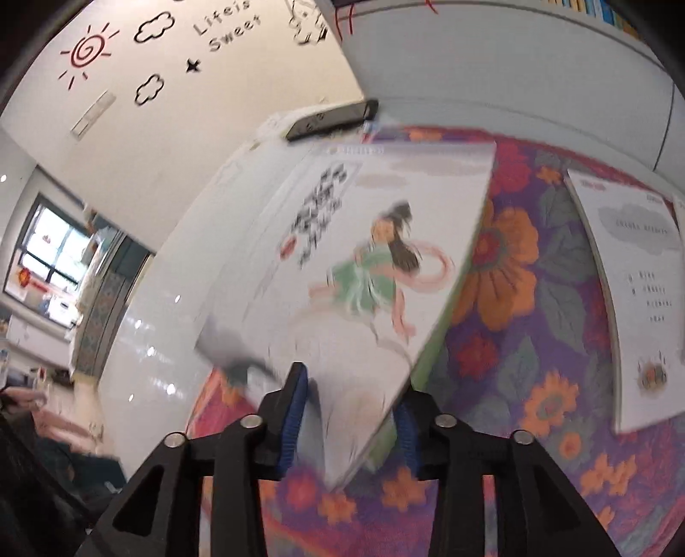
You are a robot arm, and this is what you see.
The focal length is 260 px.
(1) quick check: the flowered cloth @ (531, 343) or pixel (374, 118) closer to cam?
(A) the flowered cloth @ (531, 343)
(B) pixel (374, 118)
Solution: (A) the flowered cloth @ (531, 343)
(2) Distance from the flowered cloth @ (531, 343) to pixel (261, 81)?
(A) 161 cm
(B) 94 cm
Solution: (A) 161 cm
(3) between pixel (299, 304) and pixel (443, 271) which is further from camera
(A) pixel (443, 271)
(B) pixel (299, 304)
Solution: (B) pixel (299, 304)
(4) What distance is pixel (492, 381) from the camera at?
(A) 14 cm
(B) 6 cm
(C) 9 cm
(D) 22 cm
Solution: (A) 14 cm
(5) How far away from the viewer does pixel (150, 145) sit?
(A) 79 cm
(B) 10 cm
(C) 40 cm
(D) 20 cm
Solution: (A) 79 cm
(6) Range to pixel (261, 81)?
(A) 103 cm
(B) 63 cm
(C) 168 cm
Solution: (A) 103 cm
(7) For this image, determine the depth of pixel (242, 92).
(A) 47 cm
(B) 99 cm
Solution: (B) 99 cm
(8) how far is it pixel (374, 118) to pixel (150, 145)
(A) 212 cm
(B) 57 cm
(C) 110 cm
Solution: (C) 110 cm
